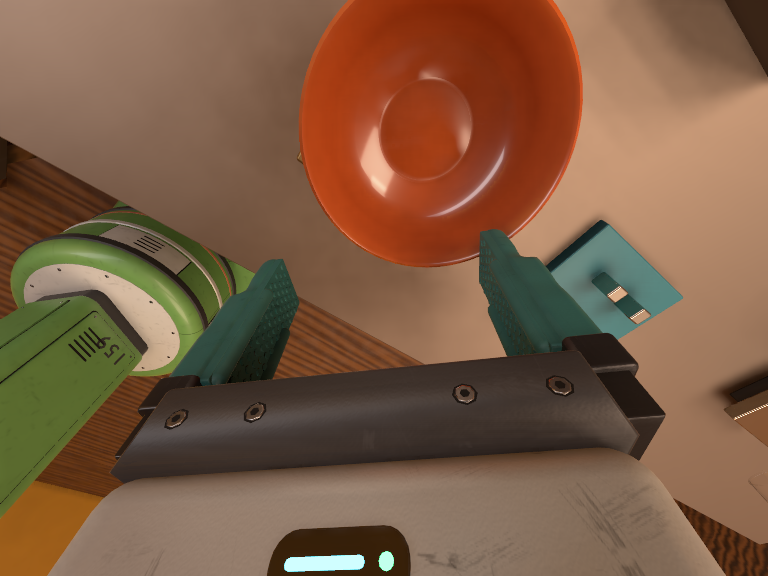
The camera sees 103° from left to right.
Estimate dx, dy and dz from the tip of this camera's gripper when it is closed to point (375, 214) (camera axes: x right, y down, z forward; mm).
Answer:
(-4, -30, 11)

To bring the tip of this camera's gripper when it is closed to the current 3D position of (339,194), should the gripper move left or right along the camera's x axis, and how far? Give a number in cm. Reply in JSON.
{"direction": "left", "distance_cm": 2.1}

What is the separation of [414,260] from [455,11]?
0.100 metres

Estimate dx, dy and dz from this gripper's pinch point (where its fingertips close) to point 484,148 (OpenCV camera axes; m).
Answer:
(0.052, -0.063, 0.003)

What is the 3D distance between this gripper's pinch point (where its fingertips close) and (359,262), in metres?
0.143

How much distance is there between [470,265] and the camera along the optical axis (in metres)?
0.294

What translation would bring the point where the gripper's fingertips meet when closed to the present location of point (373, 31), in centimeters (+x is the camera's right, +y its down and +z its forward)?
(-0.3, -9.1, -3.5)

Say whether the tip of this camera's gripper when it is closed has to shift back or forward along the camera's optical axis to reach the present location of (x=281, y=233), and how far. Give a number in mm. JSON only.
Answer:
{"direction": "forward", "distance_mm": 124}

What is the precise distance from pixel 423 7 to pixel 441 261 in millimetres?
101

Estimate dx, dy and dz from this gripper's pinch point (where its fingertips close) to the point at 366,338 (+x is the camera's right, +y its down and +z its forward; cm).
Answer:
(-7.9, 23.8, 122.7)

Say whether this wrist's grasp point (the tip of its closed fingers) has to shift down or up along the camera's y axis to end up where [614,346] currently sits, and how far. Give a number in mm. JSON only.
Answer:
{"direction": "down", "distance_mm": 23}

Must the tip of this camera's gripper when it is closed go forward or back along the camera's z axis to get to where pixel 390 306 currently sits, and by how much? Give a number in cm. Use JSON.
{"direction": "forward", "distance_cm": 16.9}

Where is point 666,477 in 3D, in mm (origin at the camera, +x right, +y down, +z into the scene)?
(486, 326, 523)

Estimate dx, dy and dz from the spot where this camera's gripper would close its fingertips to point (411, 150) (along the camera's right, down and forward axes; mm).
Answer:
(15, -63, 7)

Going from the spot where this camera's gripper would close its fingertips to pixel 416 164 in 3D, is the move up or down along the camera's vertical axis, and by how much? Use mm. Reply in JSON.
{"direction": "up", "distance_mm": 57}

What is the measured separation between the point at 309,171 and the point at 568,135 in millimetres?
105

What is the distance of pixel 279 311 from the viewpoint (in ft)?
0.456

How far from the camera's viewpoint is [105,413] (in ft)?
5.642

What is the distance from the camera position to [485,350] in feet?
1.173

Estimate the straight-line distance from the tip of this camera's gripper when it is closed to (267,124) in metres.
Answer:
0.161
